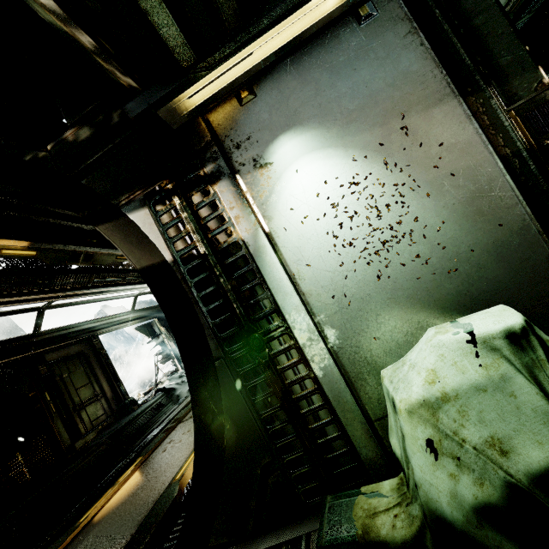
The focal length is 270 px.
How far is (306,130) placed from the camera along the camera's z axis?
6.66 ft

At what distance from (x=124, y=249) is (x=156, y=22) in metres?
1.52

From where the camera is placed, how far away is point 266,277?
2.08 m

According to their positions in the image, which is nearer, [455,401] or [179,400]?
[455,401]

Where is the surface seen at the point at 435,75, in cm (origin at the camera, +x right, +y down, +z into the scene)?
(110, -136, 188)

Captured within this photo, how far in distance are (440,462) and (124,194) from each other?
2683 mm

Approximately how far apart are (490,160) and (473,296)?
913mm

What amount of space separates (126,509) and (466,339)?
469cm

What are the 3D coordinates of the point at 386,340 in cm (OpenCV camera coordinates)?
(80, 48, 197)

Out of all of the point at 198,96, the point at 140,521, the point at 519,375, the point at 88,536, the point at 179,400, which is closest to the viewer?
the point at 519,375

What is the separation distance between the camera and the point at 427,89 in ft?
6.19

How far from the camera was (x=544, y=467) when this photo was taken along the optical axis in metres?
1.15

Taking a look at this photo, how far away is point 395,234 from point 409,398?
1.09 m

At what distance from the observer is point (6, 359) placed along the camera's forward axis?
643 cm

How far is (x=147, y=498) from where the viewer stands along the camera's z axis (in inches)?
145

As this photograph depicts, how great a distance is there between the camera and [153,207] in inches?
88.7

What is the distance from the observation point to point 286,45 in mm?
1983

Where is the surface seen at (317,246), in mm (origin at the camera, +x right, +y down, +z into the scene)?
(321, -207, 2037)

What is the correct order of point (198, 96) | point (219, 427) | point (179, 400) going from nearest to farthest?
1. point (198, 96)
2. point (219, 427)
3. point (179, 400)

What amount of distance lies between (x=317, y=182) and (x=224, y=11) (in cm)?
112

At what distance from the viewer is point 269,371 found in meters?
2.12

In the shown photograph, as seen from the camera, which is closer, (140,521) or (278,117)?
(278,117)

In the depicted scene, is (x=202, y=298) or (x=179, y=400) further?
(x=179, y=400)
